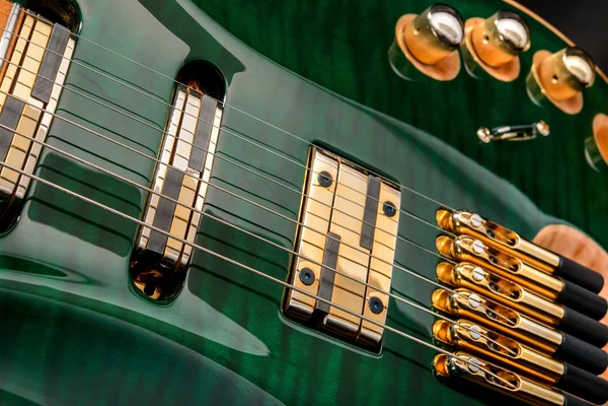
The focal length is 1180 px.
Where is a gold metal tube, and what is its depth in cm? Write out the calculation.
Position in the image: (498, 319)
Edge pixels: (433, 292), (560, 344)
Span in pixels = √((560 - 433)² + (344 - 292)²) = 137 px
Real span ≈ 4.3 cm
Distance = focal length · real span / span in pixels = 1180 · 4.3 / 137 = 37.0 cm
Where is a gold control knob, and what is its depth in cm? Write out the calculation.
Position in the image: (560, 78)
Edge pixels: (528, 91), (594, 64)
Span in pixels = √((594 - 528)² + (91 - 64)²) = 71 px
Real span ≈ 2.6 cm
Distance = focal length · real span / span in pixels = 1180 · 2.6 / 71 = 43.2 cm
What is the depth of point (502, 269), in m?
0.376
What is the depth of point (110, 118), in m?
0.333
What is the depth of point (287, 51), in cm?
37.5
